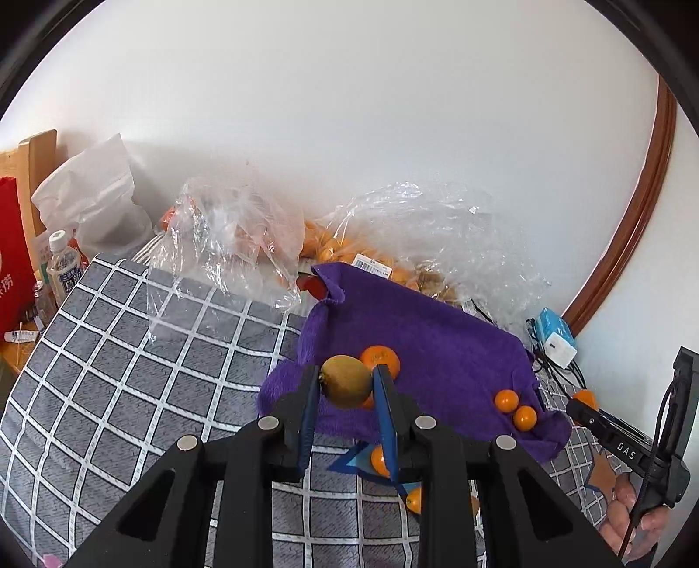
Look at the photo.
Report the point-to-point distance between the checked grey bedspread at 131,371 and the brown-green kiwi at 345,380. Use centimetres. Number only.
19
Is the purple towel at 437,349 nearer than 78 cm to the camera or not?
Yep.
Answer this for the image: the checked grey bedspread at 131,371 closer to the camera than the brown-green kiwi at 345,380?
Nope.
what is distance of the surface at 297,504 to the camera
Use centimetres. Number only.
15
